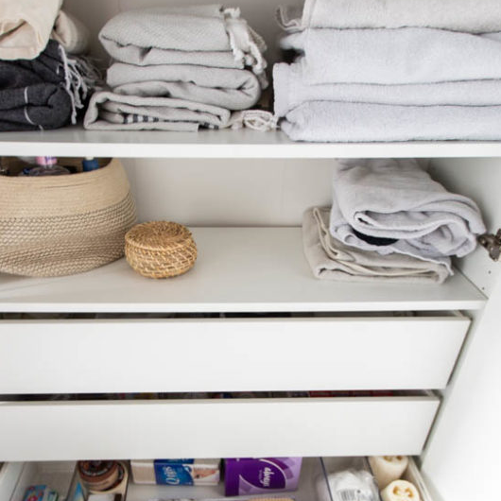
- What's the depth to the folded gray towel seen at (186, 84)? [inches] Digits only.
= 37.8
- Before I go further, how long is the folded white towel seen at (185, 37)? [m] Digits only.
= 0.254
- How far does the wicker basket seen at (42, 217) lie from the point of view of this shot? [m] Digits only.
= 1.006
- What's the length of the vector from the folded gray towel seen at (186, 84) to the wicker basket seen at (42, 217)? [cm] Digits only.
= 32.4
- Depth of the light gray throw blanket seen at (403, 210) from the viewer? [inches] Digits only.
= 40.5
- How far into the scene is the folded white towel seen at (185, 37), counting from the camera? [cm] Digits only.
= 92.8
